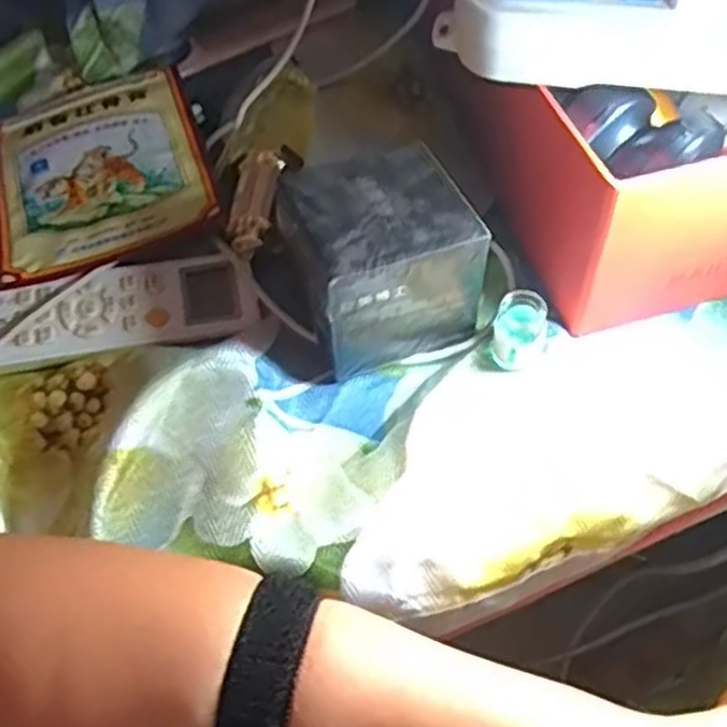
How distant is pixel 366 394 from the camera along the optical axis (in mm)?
351

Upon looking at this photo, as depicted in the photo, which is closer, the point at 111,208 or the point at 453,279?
the point at 453,279

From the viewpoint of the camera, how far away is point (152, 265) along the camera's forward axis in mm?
377

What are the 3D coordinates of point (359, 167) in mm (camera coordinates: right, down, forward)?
(-2, -82, 340)

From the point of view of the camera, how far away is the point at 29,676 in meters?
0.229

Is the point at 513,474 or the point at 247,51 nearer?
the point at 513,474

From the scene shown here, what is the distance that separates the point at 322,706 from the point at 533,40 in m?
0.249

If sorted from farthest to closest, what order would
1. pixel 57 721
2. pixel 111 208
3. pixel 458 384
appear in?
1. pixel 111 208
2. pixel 458 384
3. pixel 57 721

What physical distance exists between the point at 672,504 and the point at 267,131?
0.259m

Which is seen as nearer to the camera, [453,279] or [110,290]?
[453,279]

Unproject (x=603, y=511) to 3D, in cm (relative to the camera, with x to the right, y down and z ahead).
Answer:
(9.9, 6.1, 33.2)

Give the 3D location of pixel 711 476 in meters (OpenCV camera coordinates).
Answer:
(0.146, 0.048, 0.338)

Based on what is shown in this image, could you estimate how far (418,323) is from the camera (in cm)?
34.2

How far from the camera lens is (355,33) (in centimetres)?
52.0

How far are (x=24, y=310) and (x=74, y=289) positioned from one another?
2.4 centimetres

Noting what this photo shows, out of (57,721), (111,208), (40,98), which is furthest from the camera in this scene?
(40,98)

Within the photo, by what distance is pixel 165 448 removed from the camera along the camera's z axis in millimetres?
324

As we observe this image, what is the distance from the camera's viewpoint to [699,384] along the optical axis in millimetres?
354

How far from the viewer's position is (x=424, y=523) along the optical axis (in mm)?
319

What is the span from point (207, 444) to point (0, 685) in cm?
12.0

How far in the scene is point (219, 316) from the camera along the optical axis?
357 millimetres

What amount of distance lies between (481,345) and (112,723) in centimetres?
21.2

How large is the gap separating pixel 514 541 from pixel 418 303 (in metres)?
0.104
